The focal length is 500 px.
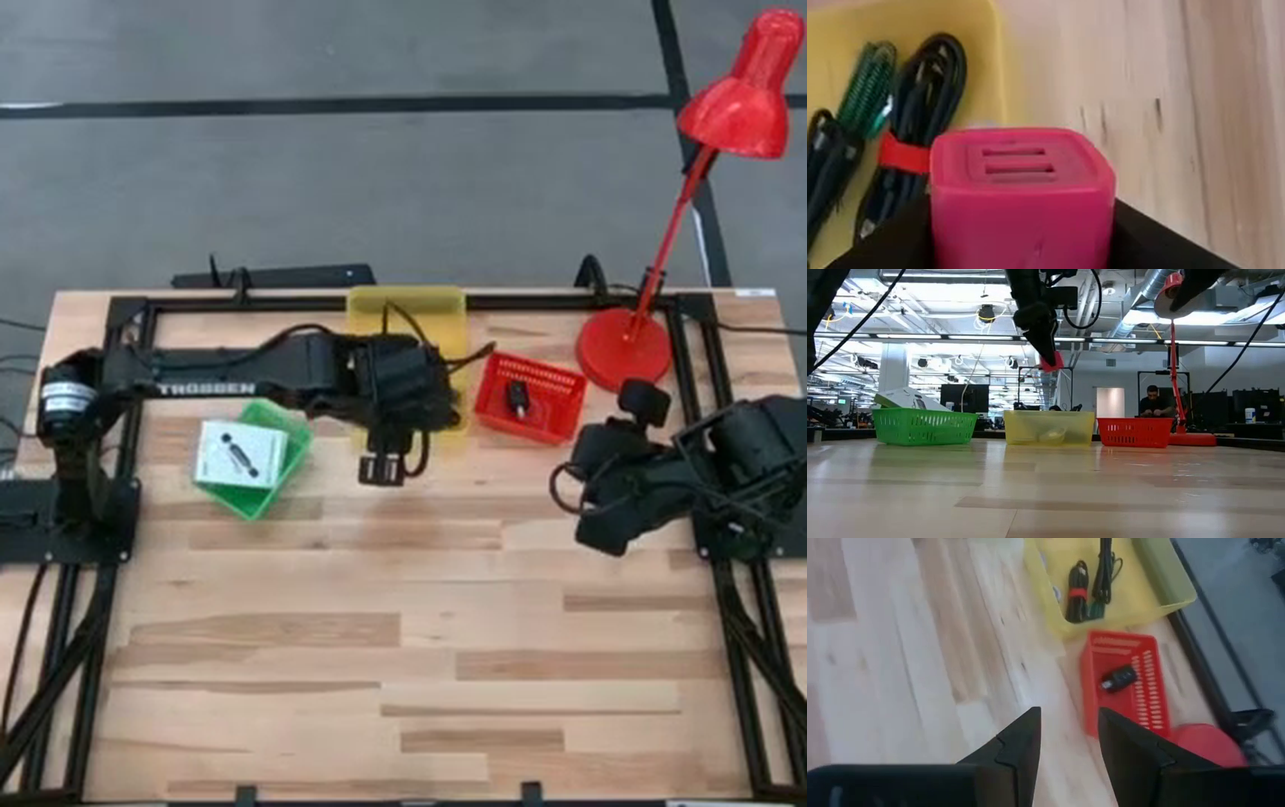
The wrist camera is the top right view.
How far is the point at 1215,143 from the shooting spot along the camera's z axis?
0.822 ft

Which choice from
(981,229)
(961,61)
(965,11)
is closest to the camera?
(981,229)

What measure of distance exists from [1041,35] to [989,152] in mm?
177

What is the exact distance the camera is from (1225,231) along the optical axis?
9.83 inches

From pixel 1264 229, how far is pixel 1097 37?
121 millimetres

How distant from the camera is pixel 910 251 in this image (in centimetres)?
7.7

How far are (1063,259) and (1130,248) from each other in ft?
0.039

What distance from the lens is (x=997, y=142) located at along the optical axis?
3.94 inches

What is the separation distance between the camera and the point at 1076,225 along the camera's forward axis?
84 mm

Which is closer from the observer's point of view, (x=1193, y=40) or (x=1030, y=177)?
(x=1030, y=177)

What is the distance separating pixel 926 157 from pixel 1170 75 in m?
0.128

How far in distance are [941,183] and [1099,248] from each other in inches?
1.15

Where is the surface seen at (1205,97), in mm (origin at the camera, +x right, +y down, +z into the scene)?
(75, -18, 251)

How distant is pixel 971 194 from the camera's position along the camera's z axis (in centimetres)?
8.0

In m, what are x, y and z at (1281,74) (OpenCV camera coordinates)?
(0.106, -0.028, 0.245)

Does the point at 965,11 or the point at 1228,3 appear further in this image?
the point at 1228,3

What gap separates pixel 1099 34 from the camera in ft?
0.850

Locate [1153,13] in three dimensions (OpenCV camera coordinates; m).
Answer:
(0.052, -0.060, 0.254)

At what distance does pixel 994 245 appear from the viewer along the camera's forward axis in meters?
0.083

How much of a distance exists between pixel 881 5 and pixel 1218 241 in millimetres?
192

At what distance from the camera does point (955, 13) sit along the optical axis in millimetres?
232

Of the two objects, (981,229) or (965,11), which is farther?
(965,11)

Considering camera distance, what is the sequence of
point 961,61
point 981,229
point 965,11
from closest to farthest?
point 981,229 < point 965,11 < point 961,61
